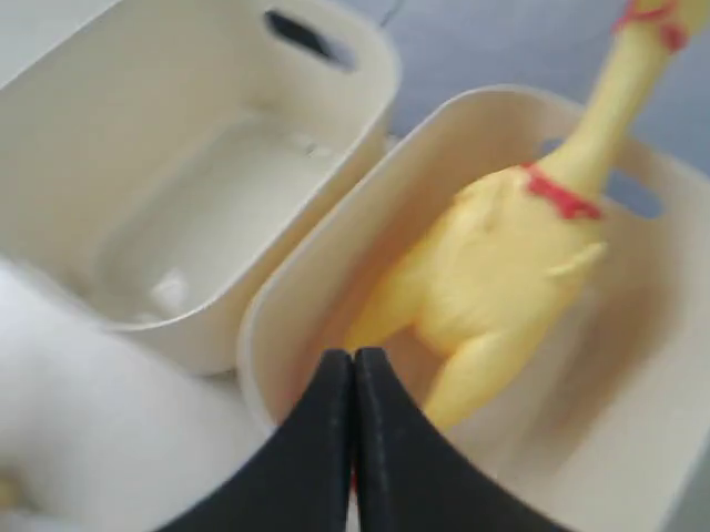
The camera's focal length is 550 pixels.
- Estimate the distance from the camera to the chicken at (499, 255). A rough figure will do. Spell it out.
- Two hundred ninety-six millimetres.
